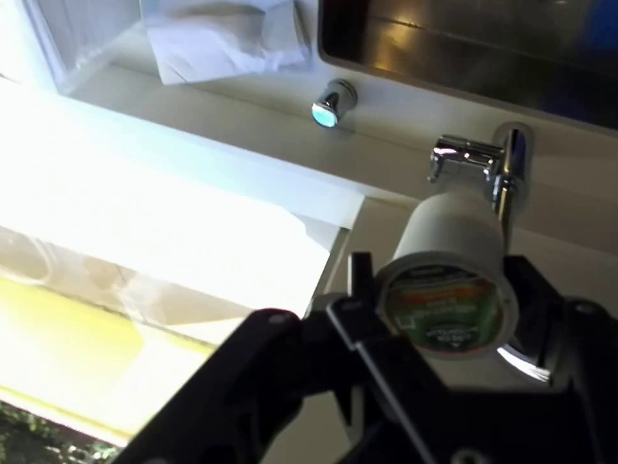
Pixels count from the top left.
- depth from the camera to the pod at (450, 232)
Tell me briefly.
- It's roughly 14.7 centimeters from the lens.
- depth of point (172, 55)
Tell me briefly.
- It's roughly 66.6 centimeters from the lens.
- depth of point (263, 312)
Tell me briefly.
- It's roughly 11.8 centimeters from the lens.
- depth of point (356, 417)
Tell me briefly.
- It's roughly 10.7 centimeters from the lens.
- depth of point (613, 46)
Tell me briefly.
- It's roughly 63.7 centimeters from the lens.
